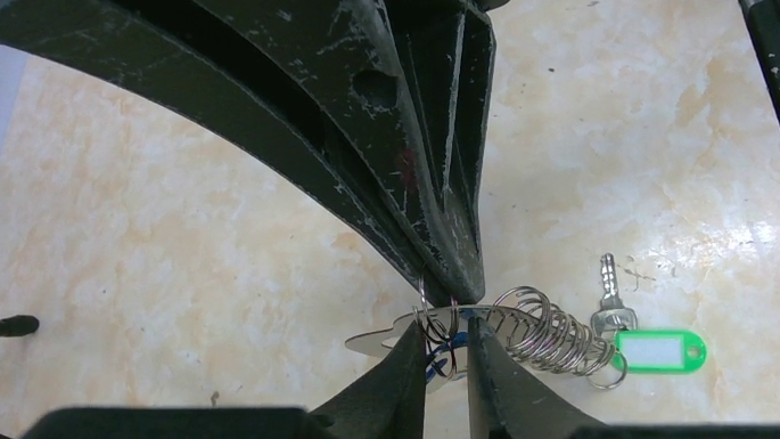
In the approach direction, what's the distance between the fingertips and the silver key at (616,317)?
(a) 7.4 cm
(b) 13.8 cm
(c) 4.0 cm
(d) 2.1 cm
a
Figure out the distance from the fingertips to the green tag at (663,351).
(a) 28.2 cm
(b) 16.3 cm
b
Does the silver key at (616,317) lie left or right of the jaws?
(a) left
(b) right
b
